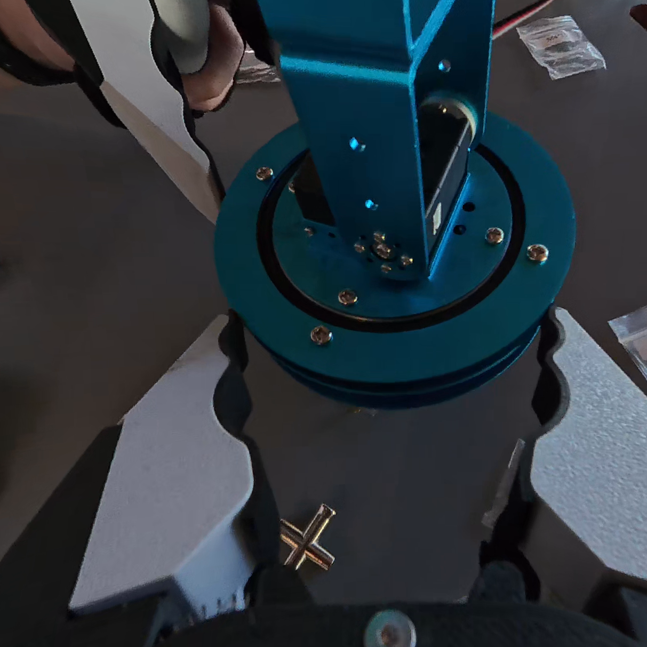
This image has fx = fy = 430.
the spot at [265, 435] camera distance: 198 mm.
distance camera to the spot at [635, 631]: 46 mm.
3D dist the spot at [313, 260] to the spot at [635, 631]: 115 mm.
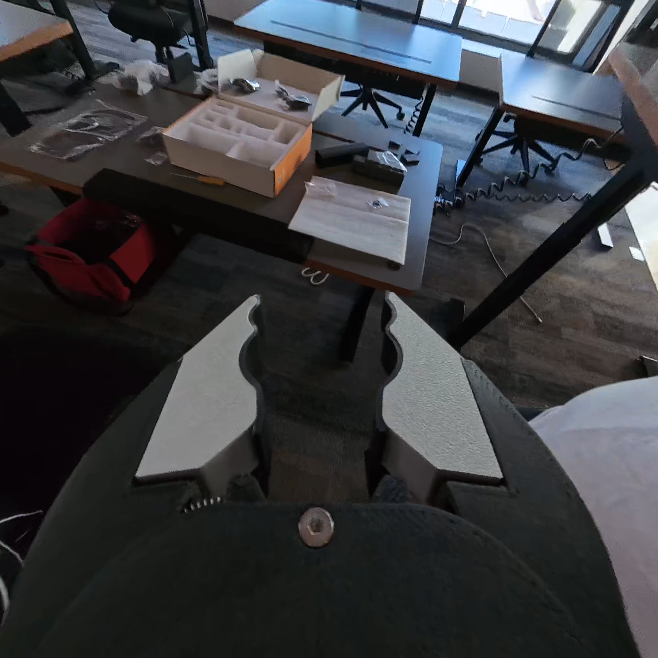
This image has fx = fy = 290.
the spot at [563, 153] camera distance: 2539 mm.
distance camera to the spot at [55, 304]: 1332 mm.
3D dist the spot at [55, 304] to the spot at [563, 153]: 3775 mm.
